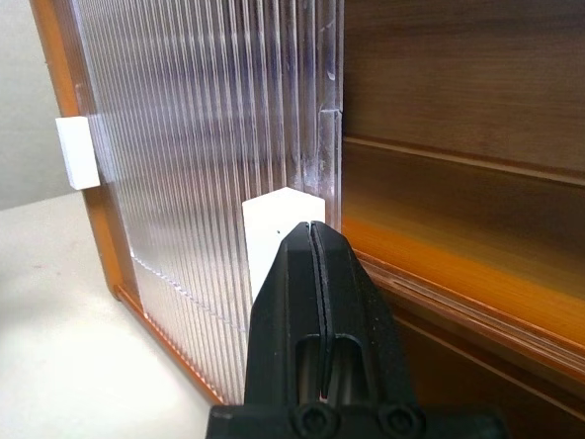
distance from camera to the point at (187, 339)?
0.253 m

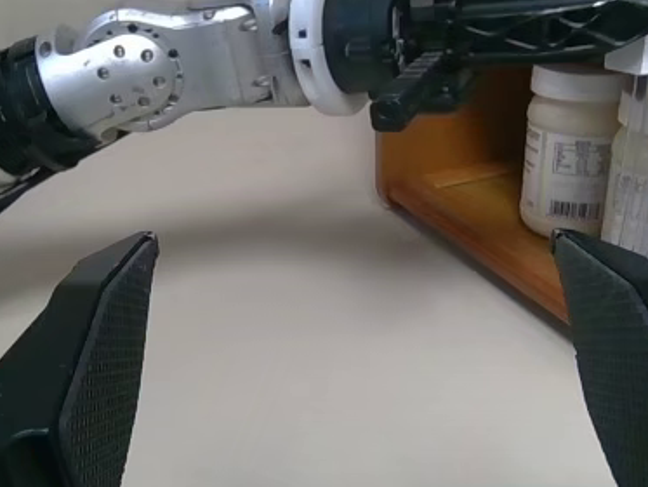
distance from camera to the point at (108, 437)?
0.083 m

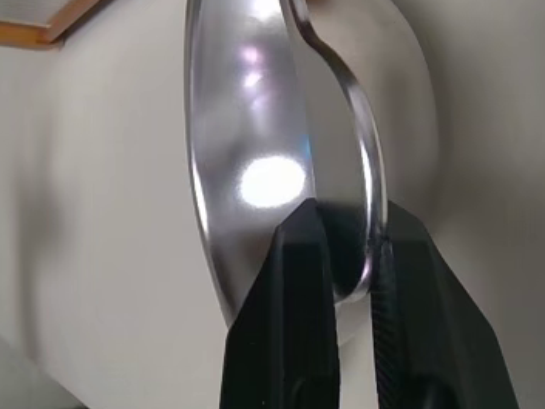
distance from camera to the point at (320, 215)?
0.099 m

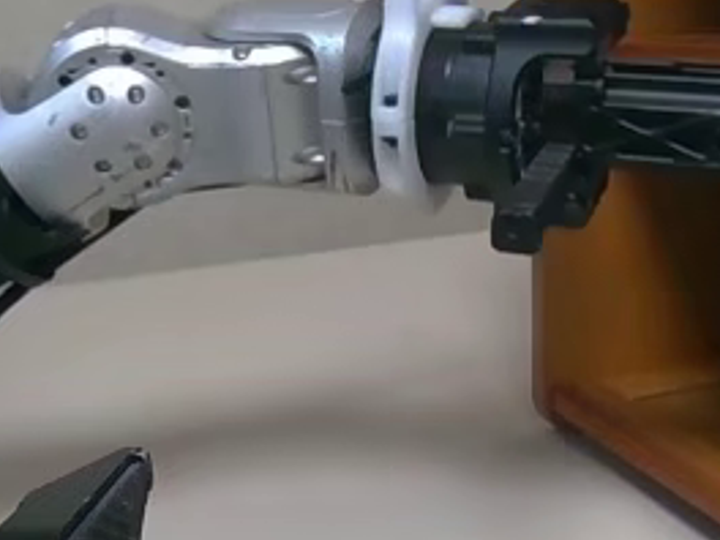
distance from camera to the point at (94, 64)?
0.328 m

